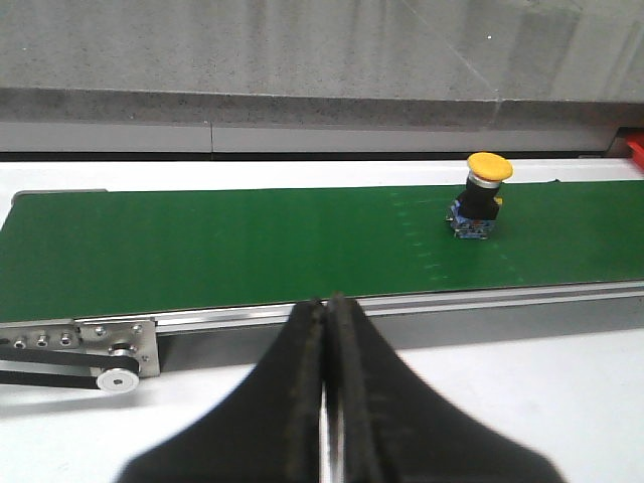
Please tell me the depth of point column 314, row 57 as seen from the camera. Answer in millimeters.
about 712mm

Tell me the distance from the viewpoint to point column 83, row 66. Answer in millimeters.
about 604mm

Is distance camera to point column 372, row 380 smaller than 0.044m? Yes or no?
no

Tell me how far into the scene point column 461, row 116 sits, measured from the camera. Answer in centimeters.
about 65.7cm

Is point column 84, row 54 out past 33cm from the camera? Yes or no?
yes

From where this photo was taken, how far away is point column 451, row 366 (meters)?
about 0.428m

